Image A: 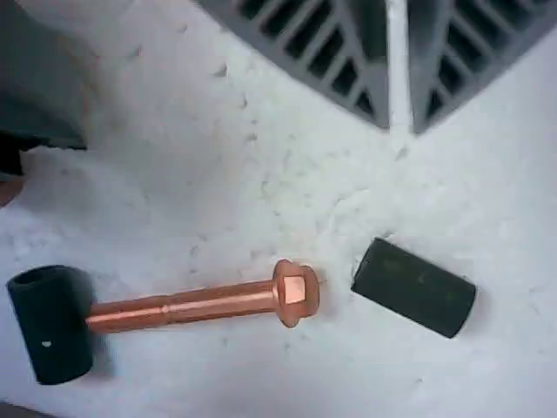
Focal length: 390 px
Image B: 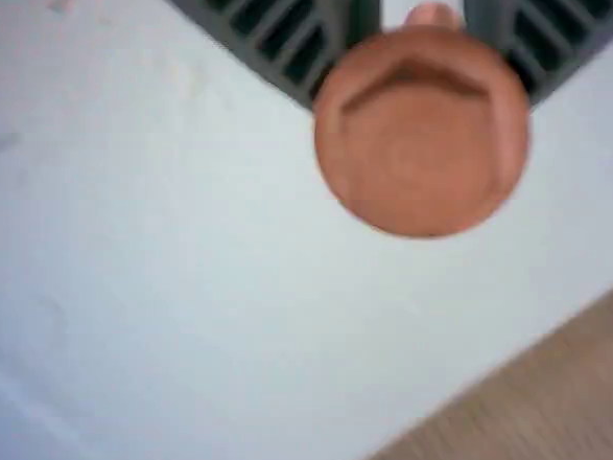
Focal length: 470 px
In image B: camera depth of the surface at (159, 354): 24 cm
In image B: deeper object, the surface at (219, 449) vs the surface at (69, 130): the surface at (219, 449)
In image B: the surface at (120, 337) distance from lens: 23 cm
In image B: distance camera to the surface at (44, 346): 23 cm
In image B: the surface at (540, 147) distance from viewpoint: 23 cm
